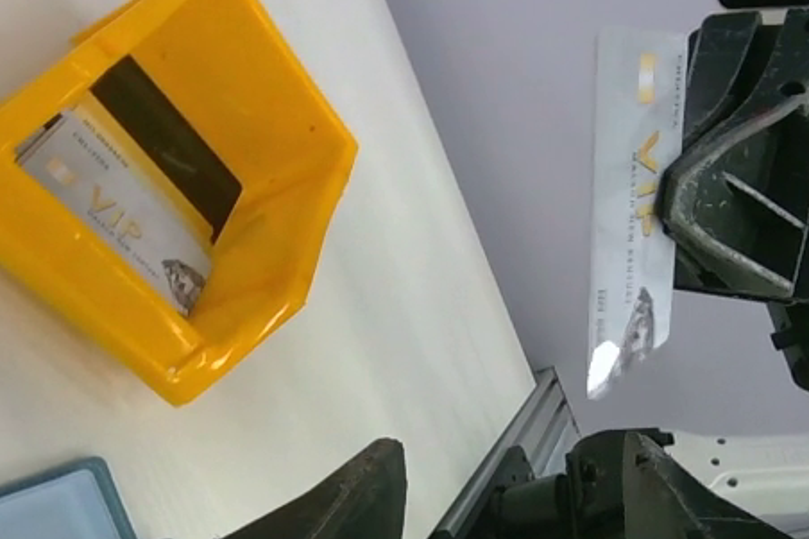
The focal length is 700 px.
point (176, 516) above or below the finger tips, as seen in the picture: below
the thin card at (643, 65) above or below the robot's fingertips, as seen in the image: above
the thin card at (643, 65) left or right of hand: right
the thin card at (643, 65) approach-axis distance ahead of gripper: 8 cm
